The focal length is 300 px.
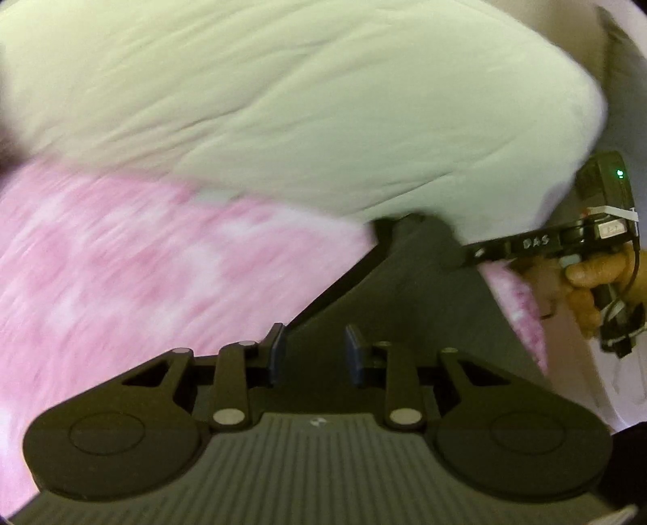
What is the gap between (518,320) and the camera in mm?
275

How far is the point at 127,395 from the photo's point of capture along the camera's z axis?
61mm

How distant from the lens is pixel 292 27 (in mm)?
173

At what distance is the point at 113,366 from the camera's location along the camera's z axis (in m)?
0.21

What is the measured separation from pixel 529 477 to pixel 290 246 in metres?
0.28

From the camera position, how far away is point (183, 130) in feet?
0.79

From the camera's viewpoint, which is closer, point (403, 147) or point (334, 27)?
point (334, 27)

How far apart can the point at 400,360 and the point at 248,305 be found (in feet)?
0.65

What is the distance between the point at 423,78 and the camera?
0.19 m

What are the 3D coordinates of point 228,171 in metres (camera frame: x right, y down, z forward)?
(-0.095, -0.097, 0.278)

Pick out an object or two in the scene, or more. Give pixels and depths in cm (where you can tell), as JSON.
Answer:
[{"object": "pink fuzzy blanket", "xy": [121, 274], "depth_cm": 25.3}, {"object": "big pale green pillow", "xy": [282, 114], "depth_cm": 22.6}, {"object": "dark garment", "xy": [409, 290]}]

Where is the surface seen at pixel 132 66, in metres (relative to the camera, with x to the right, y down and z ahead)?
(-0.176, -0.186, 0.185)

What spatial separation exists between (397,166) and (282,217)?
5.23 inches

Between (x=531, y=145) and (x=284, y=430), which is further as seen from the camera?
(x=531, y=145)

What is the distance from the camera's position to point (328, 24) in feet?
0.56

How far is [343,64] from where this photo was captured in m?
0.19

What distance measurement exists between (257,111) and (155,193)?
0.536 feet

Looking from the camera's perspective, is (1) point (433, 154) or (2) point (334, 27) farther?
(1) point (433, 154)
